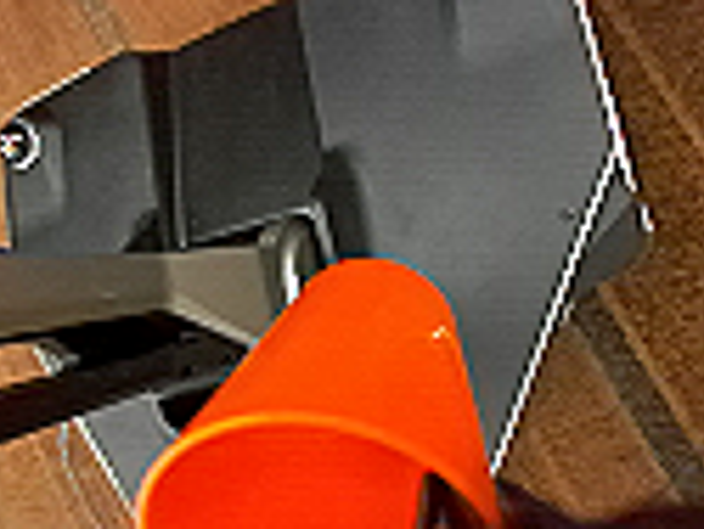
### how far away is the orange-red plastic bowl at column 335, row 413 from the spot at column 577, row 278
351 millimeters

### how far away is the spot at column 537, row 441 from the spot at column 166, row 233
534 millimeters

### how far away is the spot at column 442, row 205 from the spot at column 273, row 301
157 millimeters

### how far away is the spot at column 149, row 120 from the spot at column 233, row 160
102 millimeters

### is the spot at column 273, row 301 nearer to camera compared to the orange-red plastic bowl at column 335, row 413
no

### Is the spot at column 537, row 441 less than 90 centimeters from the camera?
yes

